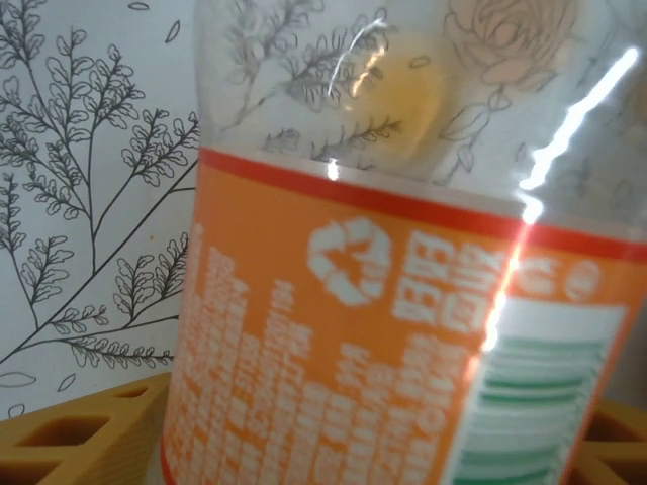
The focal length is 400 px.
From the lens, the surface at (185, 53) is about 3.2 inches away.
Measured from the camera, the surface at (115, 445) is 2.4 inches away.
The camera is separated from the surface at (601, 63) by 3.3 inches.
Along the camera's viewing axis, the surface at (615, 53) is 3.3 inches out.
